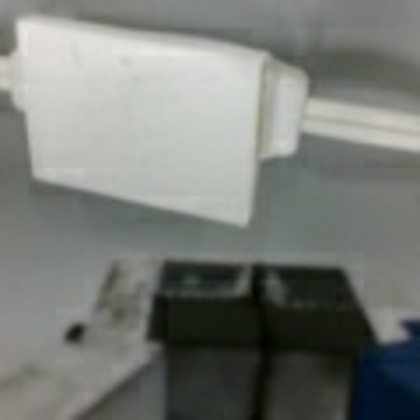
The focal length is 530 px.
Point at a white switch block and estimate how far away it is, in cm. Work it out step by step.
Pixel: (148, 124)
Endpoints: (130, 202), (167, 38)
Size in the image = sqrt((167 - 130)^2 + (202 - 38)^2) = 168 px
Physical size: about 3.0 cm
Depth = focal length * physical size / size in the image = 530 * 3.0 / 168 = 9.5 cm
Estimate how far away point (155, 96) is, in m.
0.089
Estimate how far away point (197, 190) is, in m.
0.096
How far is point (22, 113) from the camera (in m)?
0.120
